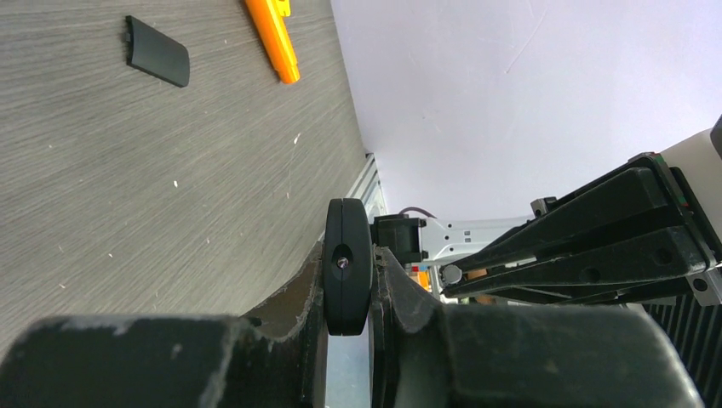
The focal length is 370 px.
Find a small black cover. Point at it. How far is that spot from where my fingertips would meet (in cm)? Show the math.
Where the fingertips would meet: at (353, 250), depth ≈ 14.9 cm
Small black cover: at (157, 53), depth ≈ 29.4 cm
Forward = object depth − fingertip depth = 29.4 − 14.9 = 14.5 cm
Right of the fingertips ≈ -16.1 cm
Down from the fingertips ≈ -14.1 cm
Straight-line distance = √(forward² + right² + down²) = √(14.5² + (-16.1)² + (-14.1)²) = 25.9 cm
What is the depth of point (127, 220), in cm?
26.6
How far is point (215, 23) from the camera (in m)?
0.37
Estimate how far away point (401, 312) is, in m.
0.08
